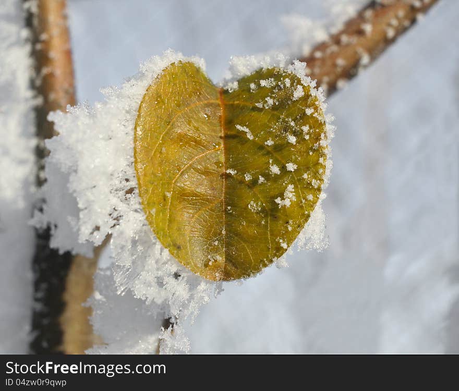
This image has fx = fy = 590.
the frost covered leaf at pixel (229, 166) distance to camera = 87 millimetres
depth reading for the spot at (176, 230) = 83 millimetres
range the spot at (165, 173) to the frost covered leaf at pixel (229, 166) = 10 millimetres
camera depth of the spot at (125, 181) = 87 millimetres
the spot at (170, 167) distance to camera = 82 millimetres
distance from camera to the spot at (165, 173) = 82 millimetres
